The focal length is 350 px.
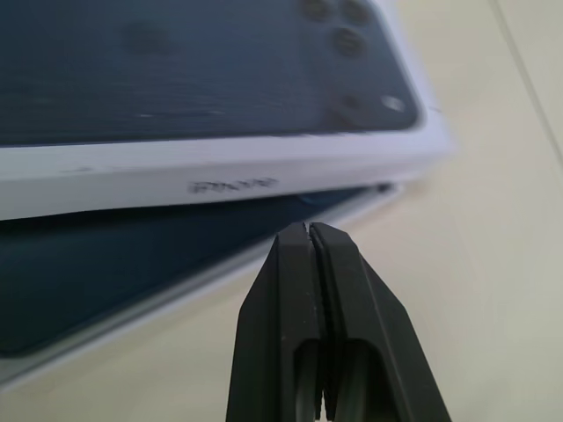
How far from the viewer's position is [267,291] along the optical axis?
0.068 meters

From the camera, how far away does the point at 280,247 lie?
0.076 meters

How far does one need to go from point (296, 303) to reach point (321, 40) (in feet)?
0.321

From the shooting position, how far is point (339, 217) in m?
0.154

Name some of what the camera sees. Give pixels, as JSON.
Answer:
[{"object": "phone", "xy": [96, 282]}]

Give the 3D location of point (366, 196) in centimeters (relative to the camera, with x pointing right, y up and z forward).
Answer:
(4.2, 0.7, 16.2)

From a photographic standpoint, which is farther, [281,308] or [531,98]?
[531,98]

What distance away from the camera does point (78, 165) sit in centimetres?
8.4

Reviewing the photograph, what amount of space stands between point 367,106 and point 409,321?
0.081 m

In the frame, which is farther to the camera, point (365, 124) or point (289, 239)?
point (365, 124)

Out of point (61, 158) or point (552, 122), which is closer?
point (61, 158)

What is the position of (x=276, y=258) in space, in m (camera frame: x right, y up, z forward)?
(0.000, -0.010, 0.074)

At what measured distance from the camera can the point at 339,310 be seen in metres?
0.063

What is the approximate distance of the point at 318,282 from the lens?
7.2 cm

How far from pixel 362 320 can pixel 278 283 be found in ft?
0.056

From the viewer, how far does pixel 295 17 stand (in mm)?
120

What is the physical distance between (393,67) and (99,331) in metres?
0.143

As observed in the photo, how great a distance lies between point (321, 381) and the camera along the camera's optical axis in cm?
6.4
